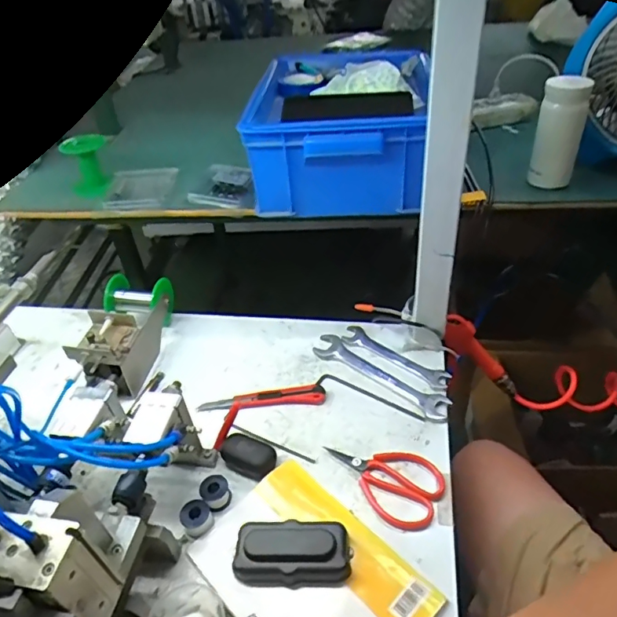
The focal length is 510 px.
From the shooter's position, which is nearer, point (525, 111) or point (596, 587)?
point (596, 587)

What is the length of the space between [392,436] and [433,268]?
0.20 meters

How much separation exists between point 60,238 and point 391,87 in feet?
5.41

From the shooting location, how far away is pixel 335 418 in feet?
1.98

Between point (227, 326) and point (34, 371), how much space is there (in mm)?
269

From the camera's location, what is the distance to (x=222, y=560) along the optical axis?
48.2cm

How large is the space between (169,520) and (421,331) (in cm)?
37.2

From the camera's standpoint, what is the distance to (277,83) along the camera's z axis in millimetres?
748

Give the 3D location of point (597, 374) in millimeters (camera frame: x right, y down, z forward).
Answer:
(595, 136, 1040)

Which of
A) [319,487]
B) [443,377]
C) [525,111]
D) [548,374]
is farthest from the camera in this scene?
[548,374]

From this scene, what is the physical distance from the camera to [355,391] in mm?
629

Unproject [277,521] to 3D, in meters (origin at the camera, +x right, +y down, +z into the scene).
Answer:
(-0.030, 0.206, 0.489)

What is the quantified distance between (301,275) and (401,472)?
3.852 ft

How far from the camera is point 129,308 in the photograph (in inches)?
27.95

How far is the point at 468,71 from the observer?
441 millimetres

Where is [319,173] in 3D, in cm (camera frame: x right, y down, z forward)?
(1.4, -17.1, 64.3)

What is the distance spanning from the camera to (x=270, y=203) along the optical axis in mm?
676

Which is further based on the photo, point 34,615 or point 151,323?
point 151,323

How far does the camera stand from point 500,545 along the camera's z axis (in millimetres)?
587

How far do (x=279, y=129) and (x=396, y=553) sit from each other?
18.83 inches

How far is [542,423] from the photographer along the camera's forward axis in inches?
44.12

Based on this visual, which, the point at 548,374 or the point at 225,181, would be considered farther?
the point at 548,374

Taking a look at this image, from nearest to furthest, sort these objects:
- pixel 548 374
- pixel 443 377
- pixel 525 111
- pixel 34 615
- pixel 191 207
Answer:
pixel 34 615 < pixel 443 377 < pixel 191 207 < pixel 525 111 < pixel 548 374
